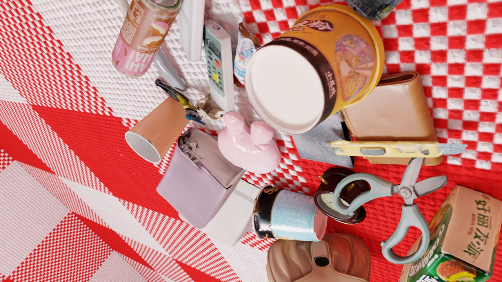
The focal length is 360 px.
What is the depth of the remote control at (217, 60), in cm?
52.7
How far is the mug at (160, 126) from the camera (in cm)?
66.6
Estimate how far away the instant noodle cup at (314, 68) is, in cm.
38.3
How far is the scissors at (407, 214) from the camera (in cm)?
48.8
